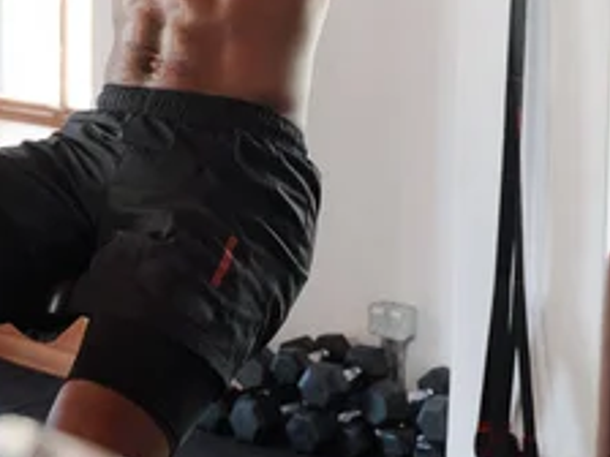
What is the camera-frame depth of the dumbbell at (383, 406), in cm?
434.8
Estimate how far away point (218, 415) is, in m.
4.594
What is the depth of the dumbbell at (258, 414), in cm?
449.2
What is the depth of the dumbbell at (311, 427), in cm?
439.1
